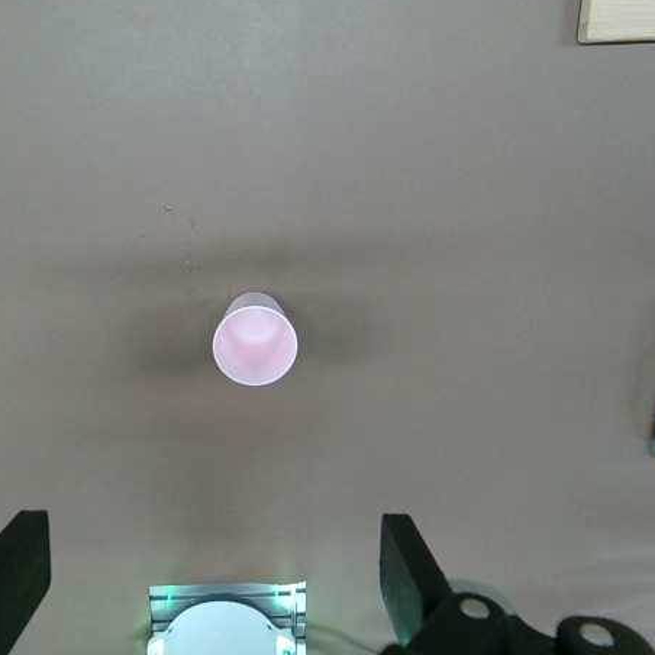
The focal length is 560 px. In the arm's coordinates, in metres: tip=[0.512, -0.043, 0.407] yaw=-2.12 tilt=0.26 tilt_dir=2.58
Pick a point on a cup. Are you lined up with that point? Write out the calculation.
Cup: pixel (257, 342)
Going straight down, the gripper lands at: (242, 232)
Error right in the image ≈ 0.013 m
Error up in the image ≈ -0.101 m
Image right, in the arm's axes = (cos(yaw), sin(yaw)) = (cos(-2.12), sin(-2.12)) = (-0.522, -0.853)
Image up, in the arm's axes = (-sin(yaw), cos(yaw)) = (0.853, -0.522)
Move = error right × image right + error up × image up = 0.013 × (-0.522, -0.853) + (-0.101) × (0.853, -0.522) = (-0.093, 0.042) m
Goal = tip + move = (0.512, -0.043) + (-0.093, 0.042) = (0.419, -0.001) m
Distance to move = √((-0.093)² + 0.042²) = 0.102 m
Lined up (within 0.02 m)? 0.102 ≥ 0.02, so no
